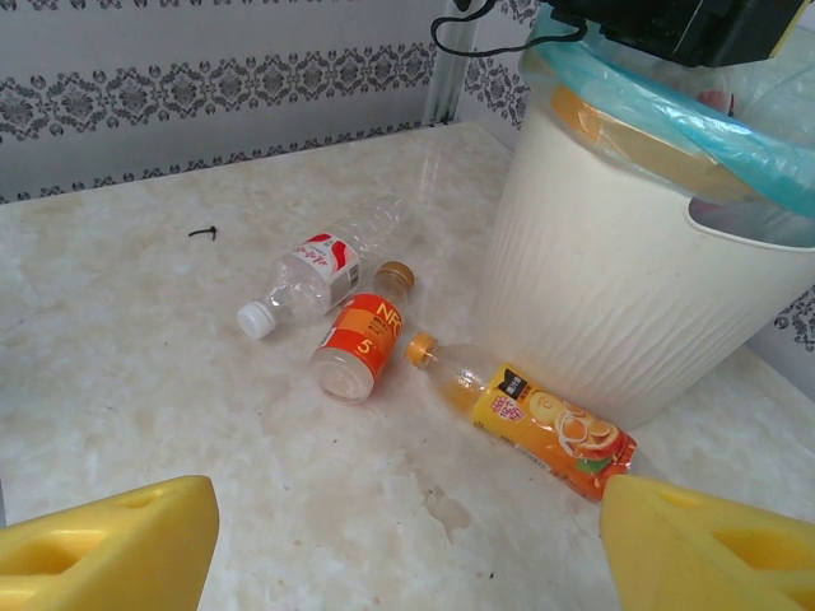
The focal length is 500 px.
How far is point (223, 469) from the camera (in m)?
0.389
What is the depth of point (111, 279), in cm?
49.7
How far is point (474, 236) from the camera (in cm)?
63.6
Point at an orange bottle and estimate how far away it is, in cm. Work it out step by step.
Position in the image: (581, 446)
Edge pixels: (499, 437), (534, 382)
Apparent size = sqrt((534 - 499)^2 + (437 - 382)^2) = 65 px
True size ≈ 5.4 cm
Depth = focal length * true size / apparent size = 500 * 5.4 / 65 = 41.5 cm
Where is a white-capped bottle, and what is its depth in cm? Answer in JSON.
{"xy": [324, 270], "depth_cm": 46.9}
